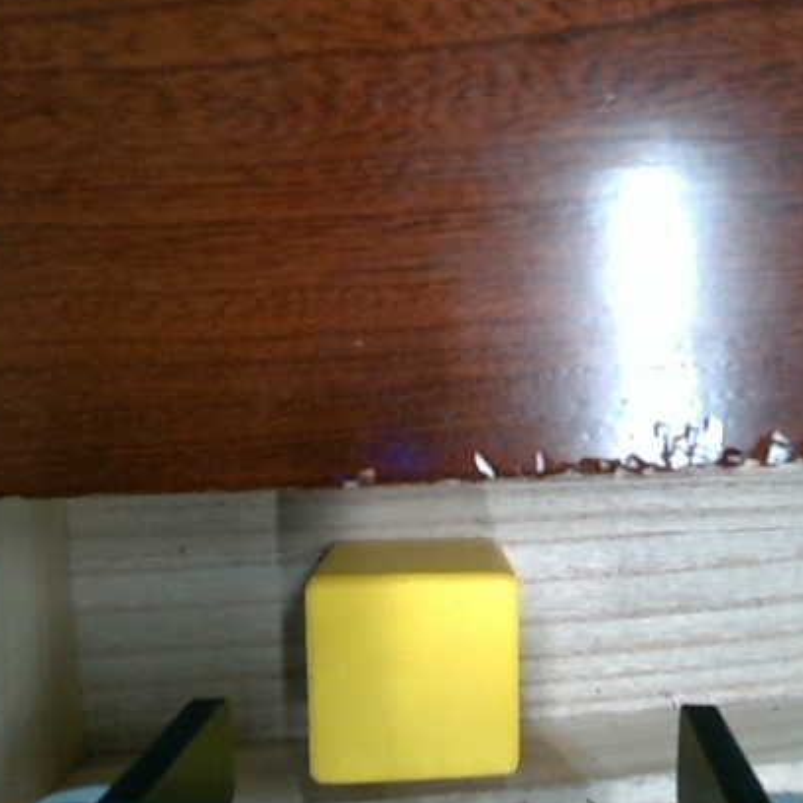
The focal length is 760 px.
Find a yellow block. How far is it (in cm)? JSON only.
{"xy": [414, 648], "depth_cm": 17.2}
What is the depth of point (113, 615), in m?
0.211
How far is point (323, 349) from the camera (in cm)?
13.2
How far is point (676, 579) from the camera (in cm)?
23.1
